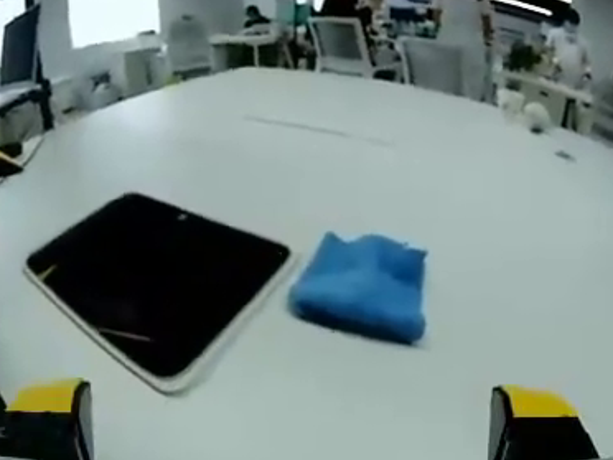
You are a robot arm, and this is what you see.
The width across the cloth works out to 9 cm.
